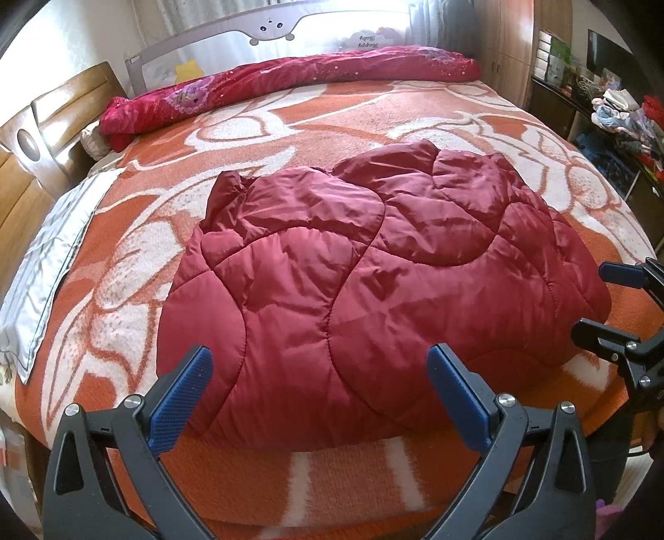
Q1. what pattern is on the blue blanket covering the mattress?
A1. The blanket isn't blue, it's orange with a whitish swirling floral pattern.

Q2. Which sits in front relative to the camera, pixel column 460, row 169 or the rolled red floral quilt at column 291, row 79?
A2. pixel column 460, row 169

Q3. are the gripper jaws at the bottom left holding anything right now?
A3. No, they're spread open and not gripping anything.

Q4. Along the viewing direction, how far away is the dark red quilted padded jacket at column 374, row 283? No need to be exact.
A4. 7 inches

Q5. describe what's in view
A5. Robot grippers with blue pads reach over a bed with a patterned blanket, where a dark red quilted padded item lies in the middle, with a headboard on the left and a cluttered desk on the right.

